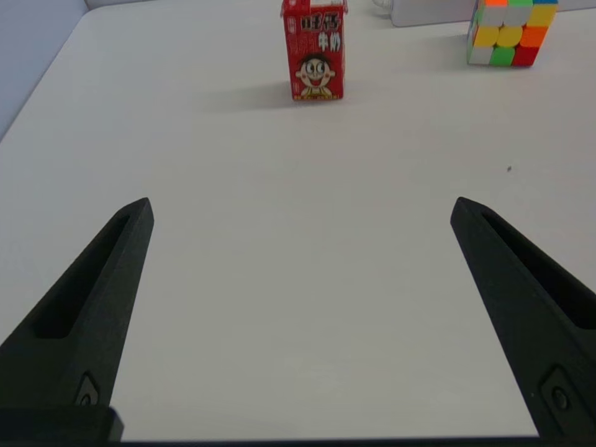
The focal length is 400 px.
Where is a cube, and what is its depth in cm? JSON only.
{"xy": [510, 31], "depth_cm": 34.8}
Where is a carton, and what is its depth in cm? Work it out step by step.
Position in the image: (315, 52)
Endpoints: (286, 50), (344, 50)
Size in the image = 344 - 286 = 58 px
Real size: about 4.9 cm
Distance from the camera = focal length * real size / size in the image = 400 * 4.9 / 58 = 33.8 cm
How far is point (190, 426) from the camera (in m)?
0.225
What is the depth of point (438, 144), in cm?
32.7
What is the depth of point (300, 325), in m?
0.252
